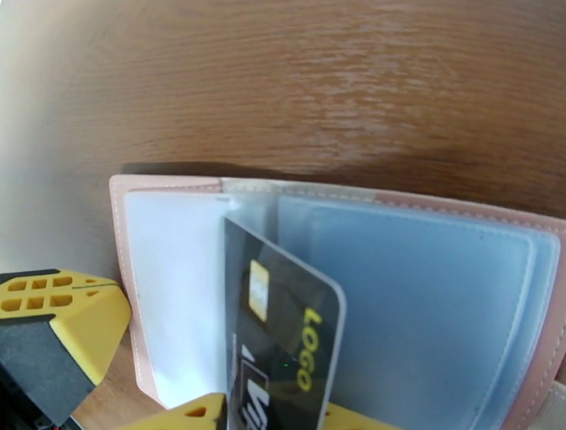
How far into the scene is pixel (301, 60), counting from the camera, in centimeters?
8cm.

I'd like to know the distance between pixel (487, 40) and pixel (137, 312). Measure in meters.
0.16m.

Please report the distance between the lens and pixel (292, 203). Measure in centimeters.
9cm.

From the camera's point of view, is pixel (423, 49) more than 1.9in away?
Yes.

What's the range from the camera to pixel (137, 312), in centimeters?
13cm.

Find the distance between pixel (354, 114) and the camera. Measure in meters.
0.08m.

